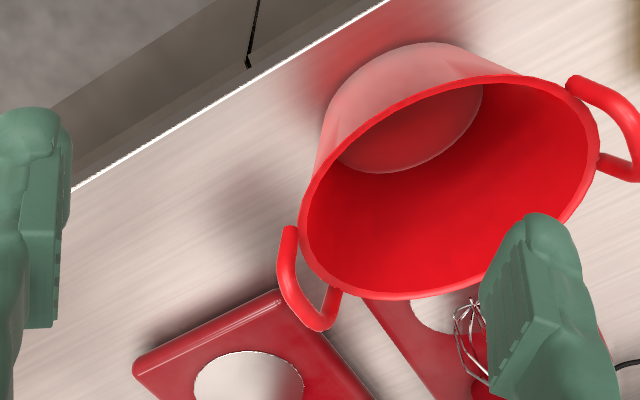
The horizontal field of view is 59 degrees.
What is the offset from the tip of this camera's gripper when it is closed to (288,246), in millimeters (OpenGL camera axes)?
(-14, -26, -223)

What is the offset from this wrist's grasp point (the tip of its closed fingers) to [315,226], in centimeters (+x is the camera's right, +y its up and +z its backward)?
(0.3, -1.6, -26.9)

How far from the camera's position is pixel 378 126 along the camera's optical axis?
0.498 meters

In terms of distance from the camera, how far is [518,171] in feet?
1.400

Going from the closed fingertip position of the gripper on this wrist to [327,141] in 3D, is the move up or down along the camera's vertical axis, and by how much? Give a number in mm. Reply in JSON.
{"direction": "up", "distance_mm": 44}

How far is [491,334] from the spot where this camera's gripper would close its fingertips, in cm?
5.2

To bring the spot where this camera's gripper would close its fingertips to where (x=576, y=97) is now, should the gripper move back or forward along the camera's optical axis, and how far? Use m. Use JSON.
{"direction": "forward", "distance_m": 0.193}

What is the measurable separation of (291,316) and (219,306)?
8.5cm

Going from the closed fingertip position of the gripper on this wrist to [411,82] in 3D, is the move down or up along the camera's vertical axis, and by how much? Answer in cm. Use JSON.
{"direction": "up", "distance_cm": 7.8}

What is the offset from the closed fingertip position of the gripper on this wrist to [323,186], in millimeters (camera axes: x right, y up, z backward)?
(9, 14, -316)

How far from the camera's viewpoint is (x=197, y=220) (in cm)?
54.2

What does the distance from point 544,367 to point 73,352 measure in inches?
24.46

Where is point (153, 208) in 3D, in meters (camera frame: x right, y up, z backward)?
(-0.158, -0.008, -0.533)

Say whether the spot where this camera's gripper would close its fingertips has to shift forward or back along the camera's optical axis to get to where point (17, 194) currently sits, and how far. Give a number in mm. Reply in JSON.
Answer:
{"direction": "back", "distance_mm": 39}

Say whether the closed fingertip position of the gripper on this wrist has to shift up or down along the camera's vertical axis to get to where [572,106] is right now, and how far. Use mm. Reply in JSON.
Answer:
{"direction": "up", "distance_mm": 59}

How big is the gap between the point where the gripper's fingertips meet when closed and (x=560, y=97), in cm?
25.6

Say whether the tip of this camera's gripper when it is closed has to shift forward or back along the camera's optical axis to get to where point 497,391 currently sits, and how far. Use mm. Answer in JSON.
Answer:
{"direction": "back", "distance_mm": 21}

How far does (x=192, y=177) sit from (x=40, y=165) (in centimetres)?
41.8

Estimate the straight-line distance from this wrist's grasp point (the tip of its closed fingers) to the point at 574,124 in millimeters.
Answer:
281

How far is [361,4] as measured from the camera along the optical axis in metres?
0.470
